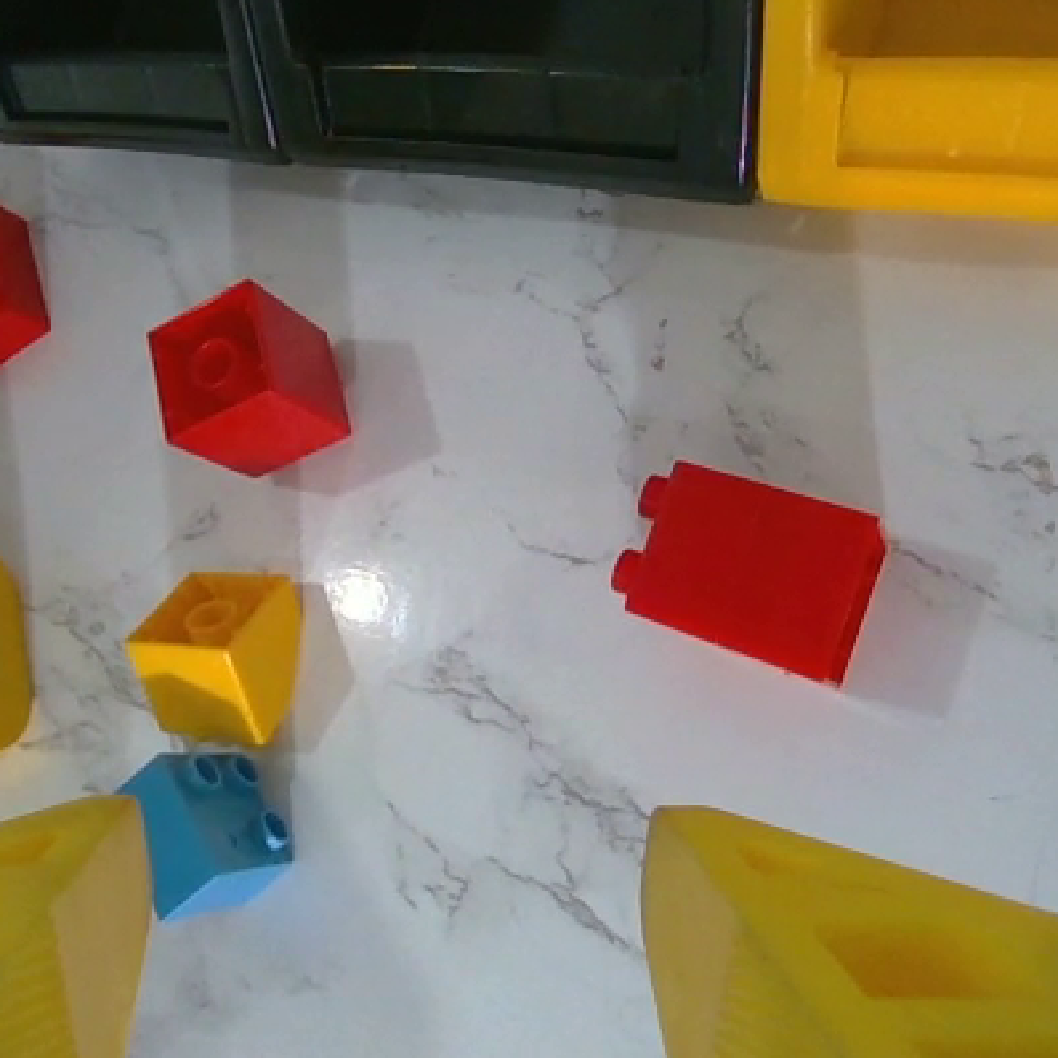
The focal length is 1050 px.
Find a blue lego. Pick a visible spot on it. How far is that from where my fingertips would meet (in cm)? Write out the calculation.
Where the fingertips would meet: pixel (396, 856), depth ~ 9.3 cm
Blue lego: pixel (216, 841), depth ~ 23.5 cm
Ahead = object depth - fingertip depth = 23.5 - 9.3 = 14.2 cm
Right of the fingertips ~ -4.0 cm
Down from the fingertips ~ 5.2 cm
Distance = sqrt(ahead**2 + right**2 + down**2) = sqrt(14.2**2 + (-4.0)**2 + 5.2**2) = 15.6 cm
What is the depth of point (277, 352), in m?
0.248
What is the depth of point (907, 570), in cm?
21.0
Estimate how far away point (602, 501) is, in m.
0.242
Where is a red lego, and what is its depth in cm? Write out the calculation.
Pixel: (758, 570)
Edges: (651, 534), (866, 605)
Size in the image = sqrt((866 - 651)**2 + (605 - 534)**2) = 226 px
Real size ~ 4.0 cm
Distance = focal length * real size / size in the image = 1050 * 4.0 / 226 = 18.6 cm
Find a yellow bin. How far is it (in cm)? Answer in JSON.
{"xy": [1019, 112], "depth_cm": 18.2}
